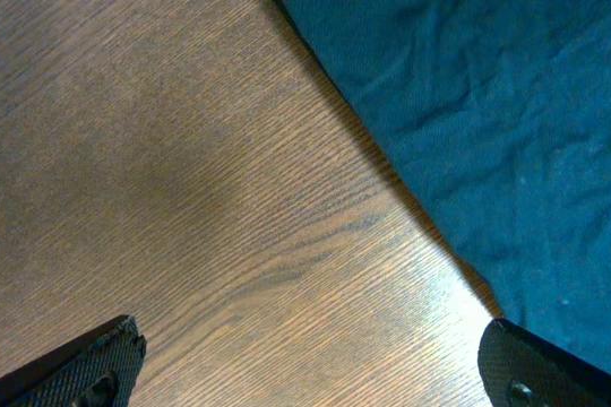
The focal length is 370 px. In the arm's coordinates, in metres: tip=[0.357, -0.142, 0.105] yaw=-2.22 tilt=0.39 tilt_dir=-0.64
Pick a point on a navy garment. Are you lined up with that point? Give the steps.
Navy garment: at (508, 94)
Where the gripper would land: (311, 256)
Gap right in the picture ≈ 0.100 m
Gap up in the picture ≈ 0.087 m
Picture right, in the arm's axes = (cos(yaw), sin(yaw)) = (cos(-2.22), sin(-2.22)) = (-0.605, -0.797)
Picture up, in the arm's axes = (-sin(yaw), cos(yaw)) = (0.797, -0.605)
Move = gap right · picture right + gap up · picture up = 0.100 · (-0.605, -0.797) + 0.087 · (0.797, -0.605) = (0.009, -0.132) m
New position = tip + move = (0.357, -0.142) + (0.009, -0.132) = (0.366, -0.274) m
Distance to move = √(0.009² + (-0.132)²) = 0.132 m
Lined up (within 0.02 m)? 0.132 ≥ 0.02, so no
